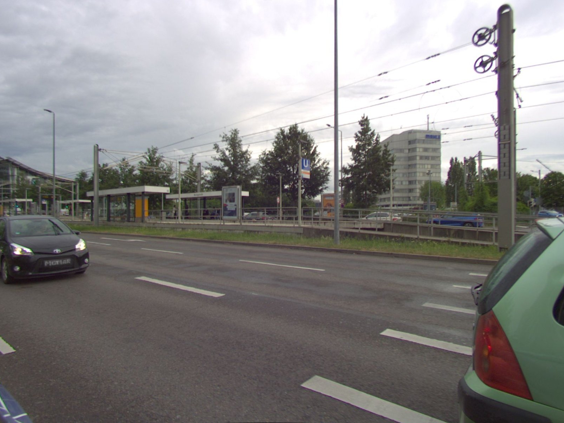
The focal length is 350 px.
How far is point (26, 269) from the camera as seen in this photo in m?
7.53

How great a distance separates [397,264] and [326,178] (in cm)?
3695

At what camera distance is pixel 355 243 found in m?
13.4

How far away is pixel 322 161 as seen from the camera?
158 ft

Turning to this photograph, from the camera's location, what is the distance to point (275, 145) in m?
48.1

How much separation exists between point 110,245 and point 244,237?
6.44 metres

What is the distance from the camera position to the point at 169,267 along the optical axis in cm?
965

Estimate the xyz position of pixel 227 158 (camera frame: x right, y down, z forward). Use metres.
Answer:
(-8.61, -8.06, 54.93)

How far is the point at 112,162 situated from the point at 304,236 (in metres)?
22.9

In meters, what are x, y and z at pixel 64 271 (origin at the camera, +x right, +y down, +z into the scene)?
(-5.09, 1.36, 8.06)

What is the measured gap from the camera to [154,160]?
7018cm

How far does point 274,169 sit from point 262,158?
147 inches

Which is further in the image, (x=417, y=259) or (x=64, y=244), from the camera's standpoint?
(x=417, y=259)

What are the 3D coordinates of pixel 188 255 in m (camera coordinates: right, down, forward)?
(-3.33, 1.51, 12.47)

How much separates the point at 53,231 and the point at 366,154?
37.2 meters

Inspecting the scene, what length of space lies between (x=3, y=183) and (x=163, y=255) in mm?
69855

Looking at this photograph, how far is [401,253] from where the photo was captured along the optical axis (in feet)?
36.5

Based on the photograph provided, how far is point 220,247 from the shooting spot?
590 inches

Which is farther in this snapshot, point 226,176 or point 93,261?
point 226,176

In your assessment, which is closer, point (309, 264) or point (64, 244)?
point (64, 244)

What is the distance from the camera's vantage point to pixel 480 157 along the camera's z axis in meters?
41.1

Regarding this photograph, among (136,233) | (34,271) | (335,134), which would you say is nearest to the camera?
(34,271)

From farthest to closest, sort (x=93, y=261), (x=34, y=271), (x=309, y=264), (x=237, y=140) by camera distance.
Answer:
(x=237, y=140) > (x=93, y=261) > (x=309, y=264) > (x=34, y=271)
